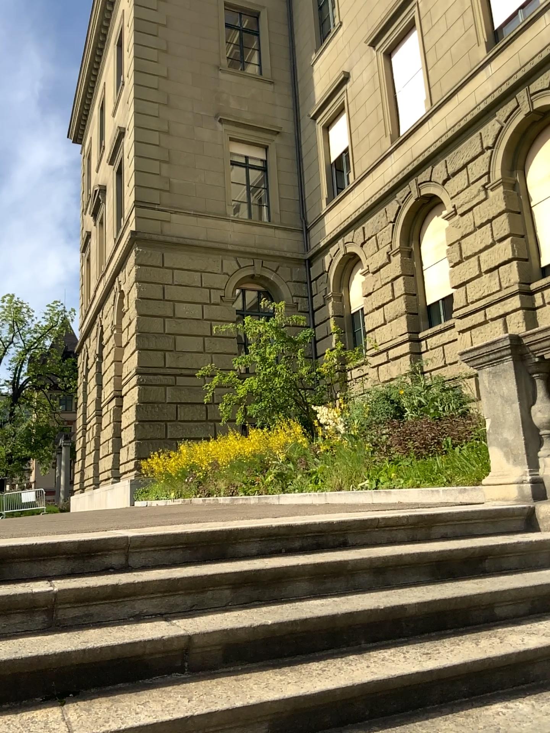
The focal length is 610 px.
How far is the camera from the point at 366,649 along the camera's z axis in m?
2.20

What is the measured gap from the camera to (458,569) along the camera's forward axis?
290 centimetres

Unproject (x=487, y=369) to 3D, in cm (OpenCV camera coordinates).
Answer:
(145, 7, 416)

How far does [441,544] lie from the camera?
3057 mm

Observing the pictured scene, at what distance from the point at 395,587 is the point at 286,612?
612 mm

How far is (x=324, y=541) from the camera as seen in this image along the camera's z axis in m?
2.99

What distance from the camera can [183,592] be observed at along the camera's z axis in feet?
7.92

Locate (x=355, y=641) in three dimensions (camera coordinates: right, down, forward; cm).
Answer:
(30, 106, 228)

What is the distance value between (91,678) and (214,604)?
20.7 inches

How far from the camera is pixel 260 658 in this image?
212 cm

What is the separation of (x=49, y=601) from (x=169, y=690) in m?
0.66

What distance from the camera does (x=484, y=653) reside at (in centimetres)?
219

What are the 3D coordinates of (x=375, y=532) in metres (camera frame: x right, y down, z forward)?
(0.52, 0.90, 3.15)

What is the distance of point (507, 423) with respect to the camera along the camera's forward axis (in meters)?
4.05

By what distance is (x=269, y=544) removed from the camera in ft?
9.48
